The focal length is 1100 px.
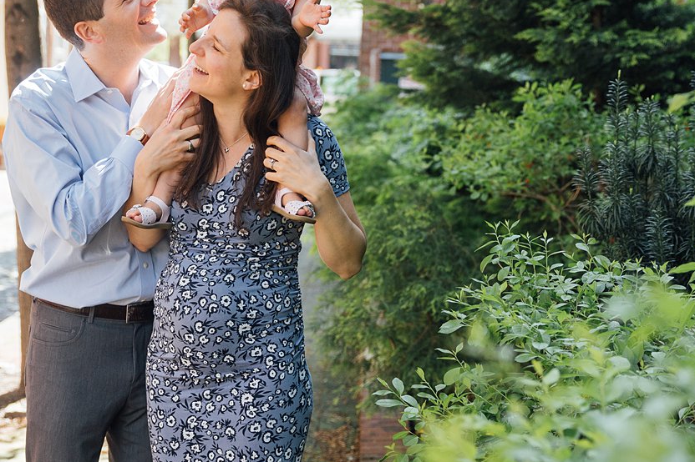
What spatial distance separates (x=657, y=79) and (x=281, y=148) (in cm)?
323

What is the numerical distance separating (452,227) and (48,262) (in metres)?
2.05

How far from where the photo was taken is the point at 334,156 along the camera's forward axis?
3.05m

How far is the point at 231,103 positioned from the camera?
9.60ft

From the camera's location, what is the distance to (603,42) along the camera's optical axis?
542 cm

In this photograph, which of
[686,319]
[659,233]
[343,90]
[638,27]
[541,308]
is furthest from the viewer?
[343,90]

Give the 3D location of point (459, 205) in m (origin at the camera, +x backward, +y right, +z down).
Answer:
(-4.80, 0.49, -0.11)

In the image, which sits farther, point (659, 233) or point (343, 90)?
point (343, 90)

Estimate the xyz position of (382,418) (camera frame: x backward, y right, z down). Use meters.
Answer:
(-4.96, 0.16, 0.84)

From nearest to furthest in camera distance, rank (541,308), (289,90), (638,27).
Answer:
(541,308) < (289,90) < (638,27)

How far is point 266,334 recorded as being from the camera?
289cm

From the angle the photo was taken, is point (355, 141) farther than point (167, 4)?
No

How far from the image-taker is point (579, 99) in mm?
4950

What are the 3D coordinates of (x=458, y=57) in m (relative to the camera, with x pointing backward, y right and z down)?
(-6.24, 0.64, -1.00)

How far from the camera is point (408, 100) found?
635 cm

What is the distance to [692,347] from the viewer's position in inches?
64.5

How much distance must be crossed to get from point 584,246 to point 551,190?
189 centimetres

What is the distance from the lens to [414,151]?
584 cm

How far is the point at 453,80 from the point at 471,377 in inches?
164

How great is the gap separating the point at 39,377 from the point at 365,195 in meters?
2.83

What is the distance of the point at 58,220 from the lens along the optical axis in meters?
2.98

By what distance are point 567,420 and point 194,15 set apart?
2413 millimetres

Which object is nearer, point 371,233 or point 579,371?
point 579,371
